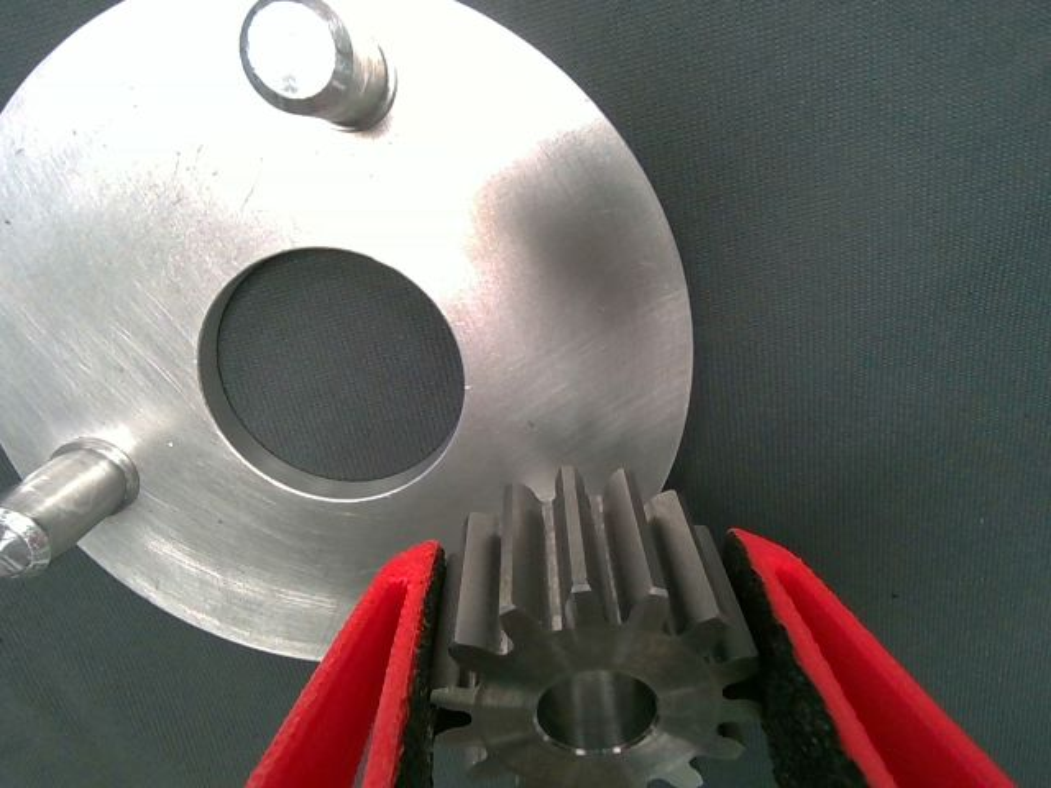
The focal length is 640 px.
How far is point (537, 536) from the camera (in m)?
0.085
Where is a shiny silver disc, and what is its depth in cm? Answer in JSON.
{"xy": [155, 179], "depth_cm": 10.8}
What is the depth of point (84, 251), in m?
0.112
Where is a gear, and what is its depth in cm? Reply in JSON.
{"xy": [596, 641], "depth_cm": 7.3}
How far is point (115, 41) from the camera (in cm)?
10.1
